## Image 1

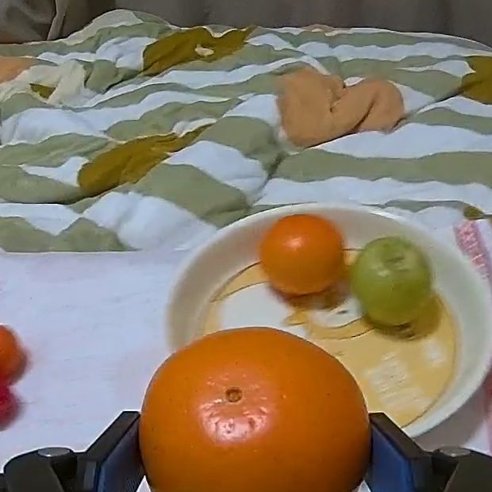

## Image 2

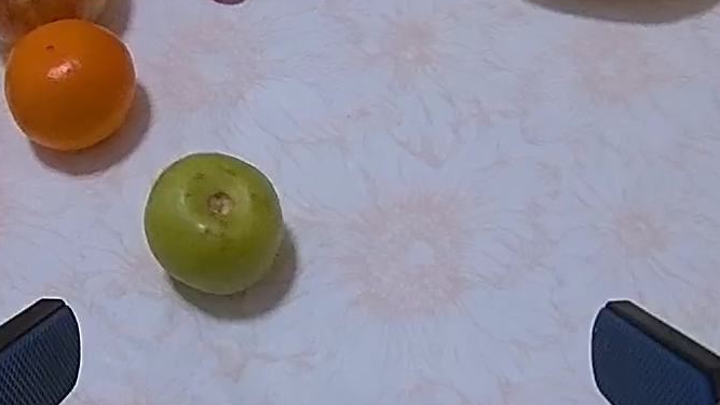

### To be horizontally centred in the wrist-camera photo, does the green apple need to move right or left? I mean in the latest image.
right

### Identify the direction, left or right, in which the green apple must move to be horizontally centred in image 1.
left

